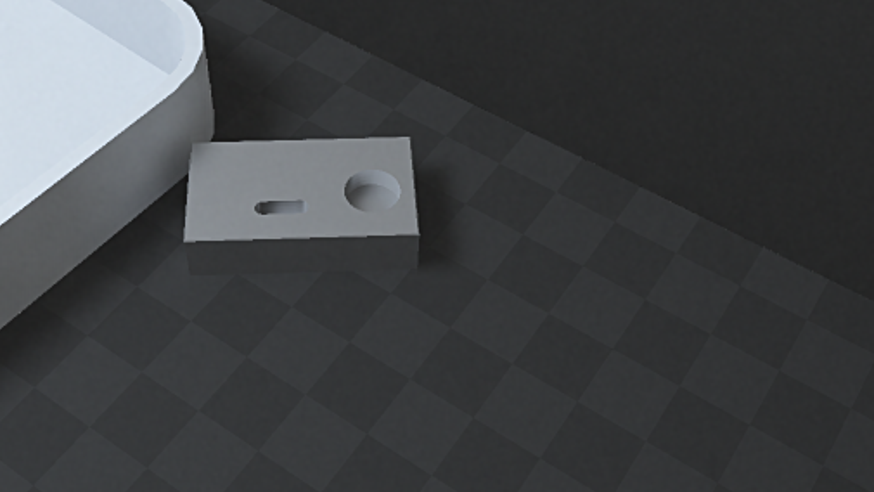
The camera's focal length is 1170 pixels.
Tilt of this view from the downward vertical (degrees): 37
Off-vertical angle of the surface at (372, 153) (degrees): 90
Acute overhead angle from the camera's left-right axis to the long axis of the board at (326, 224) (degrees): 5
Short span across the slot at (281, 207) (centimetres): 0.6
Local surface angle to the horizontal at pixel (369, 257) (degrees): 90
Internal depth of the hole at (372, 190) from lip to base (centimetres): 0.8
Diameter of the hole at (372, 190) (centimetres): 1.9
